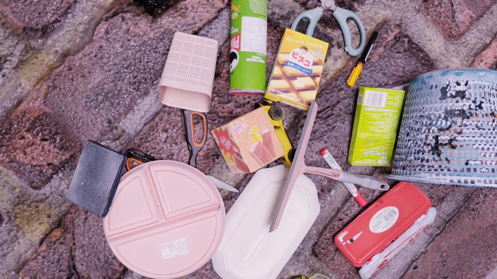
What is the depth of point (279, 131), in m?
0.657
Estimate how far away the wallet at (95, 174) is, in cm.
64.9
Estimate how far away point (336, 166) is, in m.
0.717
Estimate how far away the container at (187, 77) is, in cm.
63.4
